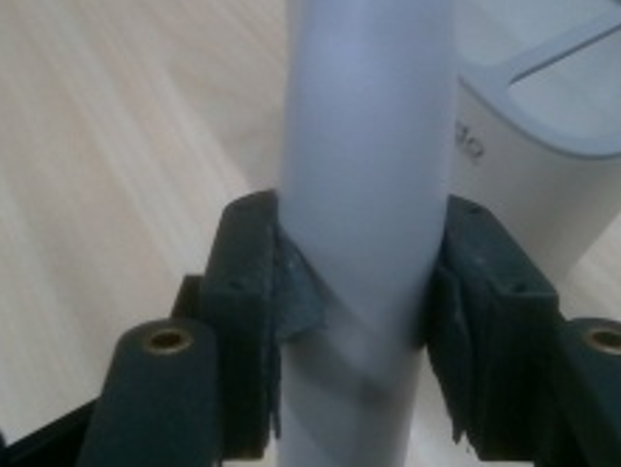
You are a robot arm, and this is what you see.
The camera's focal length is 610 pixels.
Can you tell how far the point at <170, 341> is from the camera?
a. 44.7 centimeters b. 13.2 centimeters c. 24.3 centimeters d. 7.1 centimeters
d
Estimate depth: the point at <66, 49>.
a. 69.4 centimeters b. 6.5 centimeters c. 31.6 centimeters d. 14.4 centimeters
c
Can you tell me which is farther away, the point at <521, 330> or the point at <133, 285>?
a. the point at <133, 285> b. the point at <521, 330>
a
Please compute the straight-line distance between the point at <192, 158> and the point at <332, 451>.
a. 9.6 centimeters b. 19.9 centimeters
b
